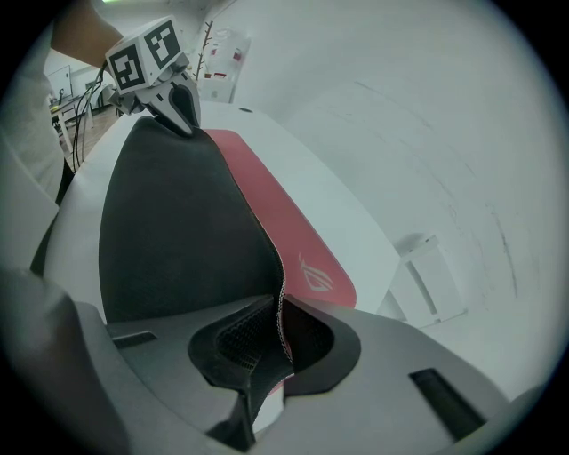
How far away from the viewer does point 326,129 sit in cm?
48.5

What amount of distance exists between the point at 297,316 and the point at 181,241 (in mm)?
123

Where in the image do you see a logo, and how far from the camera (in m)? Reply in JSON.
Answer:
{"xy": [312, 275], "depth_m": 0.151}

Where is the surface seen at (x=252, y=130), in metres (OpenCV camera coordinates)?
(-0.094, -0.295, 0.347)

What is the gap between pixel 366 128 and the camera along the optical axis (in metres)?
0.377

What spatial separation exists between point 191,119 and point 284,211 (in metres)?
0.239

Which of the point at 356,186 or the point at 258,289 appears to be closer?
the point at 258,289

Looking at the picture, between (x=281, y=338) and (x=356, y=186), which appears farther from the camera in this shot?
(x=356, y=186)

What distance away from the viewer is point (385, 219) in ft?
1.436

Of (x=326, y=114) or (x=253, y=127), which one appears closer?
(x=253, y=127)

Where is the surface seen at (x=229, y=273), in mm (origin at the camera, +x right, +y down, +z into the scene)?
(-50, 42, 116)

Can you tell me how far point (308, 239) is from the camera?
0.593 feet

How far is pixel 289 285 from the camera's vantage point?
0.439 feet

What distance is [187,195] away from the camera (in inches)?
5.19

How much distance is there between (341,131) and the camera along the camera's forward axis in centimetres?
44.5

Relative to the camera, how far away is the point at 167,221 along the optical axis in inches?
4.50

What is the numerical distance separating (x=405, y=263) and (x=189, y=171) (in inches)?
24.41

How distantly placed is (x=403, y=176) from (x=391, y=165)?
2.12 inches
